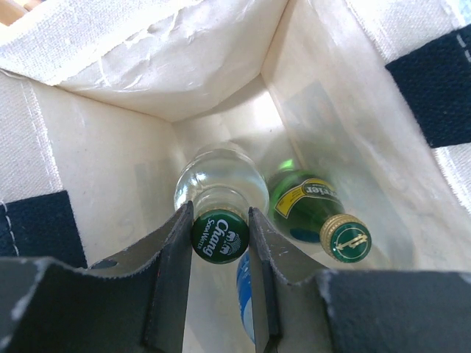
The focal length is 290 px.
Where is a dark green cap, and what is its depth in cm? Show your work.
Position in the image: (346, 237)
Edges: (331, 256), (360, 221)
Size in pixels = sqrt((360 - 331)^2 + (256 - 221)^2) = 45 px
Real size ≈ 2.6 cm
Depth = focal length * real size / size in pixels = 290 * 2.6 / 45 = 16.8 cm
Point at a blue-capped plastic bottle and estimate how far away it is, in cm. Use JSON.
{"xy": [244, 286], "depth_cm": 3.3}
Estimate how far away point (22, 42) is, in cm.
9.3
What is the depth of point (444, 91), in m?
0.100
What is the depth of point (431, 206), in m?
0.146
